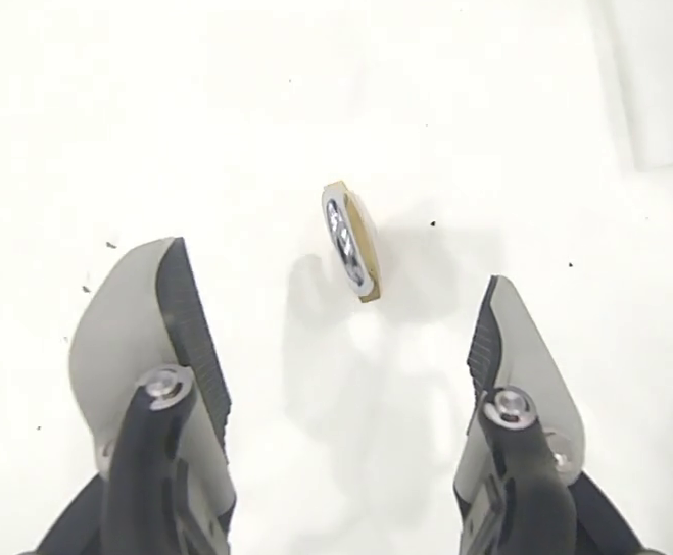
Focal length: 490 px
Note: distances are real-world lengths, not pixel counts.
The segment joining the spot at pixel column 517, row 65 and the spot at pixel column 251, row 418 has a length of 0.185 m.
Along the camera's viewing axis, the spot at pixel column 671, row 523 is 0.198 m out.
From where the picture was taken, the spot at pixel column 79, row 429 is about 0.222 m away.
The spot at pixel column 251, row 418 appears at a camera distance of 0.214 m.
